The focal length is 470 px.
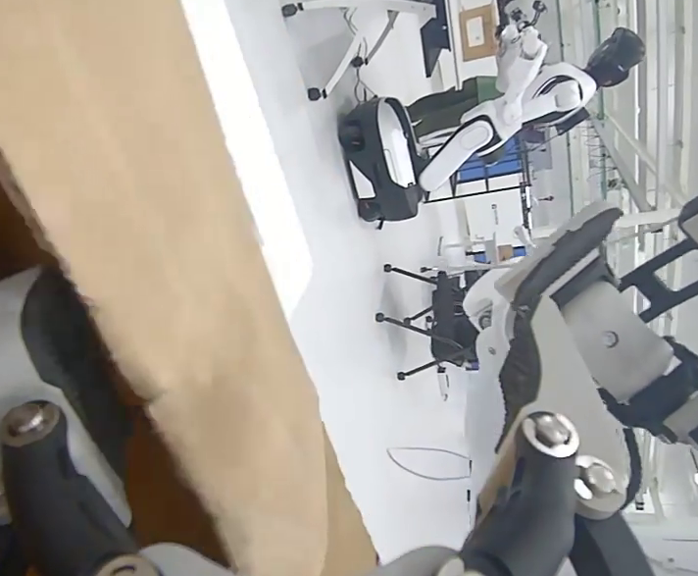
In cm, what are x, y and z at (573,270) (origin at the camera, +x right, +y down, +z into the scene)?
(10.5, -0.8, 23.0)

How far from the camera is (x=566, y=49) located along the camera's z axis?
21.670ft

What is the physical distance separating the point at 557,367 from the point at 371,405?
2674 millimetres

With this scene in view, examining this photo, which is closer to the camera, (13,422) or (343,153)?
(13,422)

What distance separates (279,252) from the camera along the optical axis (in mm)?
560

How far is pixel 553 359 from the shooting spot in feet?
0.330

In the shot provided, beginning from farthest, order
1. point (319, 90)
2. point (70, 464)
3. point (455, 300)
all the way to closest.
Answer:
point (455, 300) → point (319, 90) → point (70, 464)

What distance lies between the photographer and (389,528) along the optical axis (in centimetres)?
269.2

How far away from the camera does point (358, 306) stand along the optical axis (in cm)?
273.0

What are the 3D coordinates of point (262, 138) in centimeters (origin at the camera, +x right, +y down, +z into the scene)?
(-10.1, -17.5, 54.0)

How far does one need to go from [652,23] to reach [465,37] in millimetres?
5570

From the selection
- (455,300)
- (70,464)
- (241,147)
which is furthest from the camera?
(455,300)

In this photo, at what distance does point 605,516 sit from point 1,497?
0.329ft

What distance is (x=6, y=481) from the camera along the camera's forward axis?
6.6 centimetres

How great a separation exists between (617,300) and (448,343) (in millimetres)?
3160

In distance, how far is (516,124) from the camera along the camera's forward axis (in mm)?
2440

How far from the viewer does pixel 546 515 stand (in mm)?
71

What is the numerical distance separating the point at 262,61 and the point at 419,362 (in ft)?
8.167

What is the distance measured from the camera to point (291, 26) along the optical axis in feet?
7.307

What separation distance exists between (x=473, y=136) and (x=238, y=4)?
4.575ft

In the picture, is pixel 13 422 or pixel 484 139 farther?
pixel 484 139

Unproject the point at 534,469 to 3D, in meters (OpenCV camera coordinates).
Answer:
(0.029, 0.029, 0.077)

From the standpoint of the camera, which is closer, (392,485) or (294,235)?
(294,235)
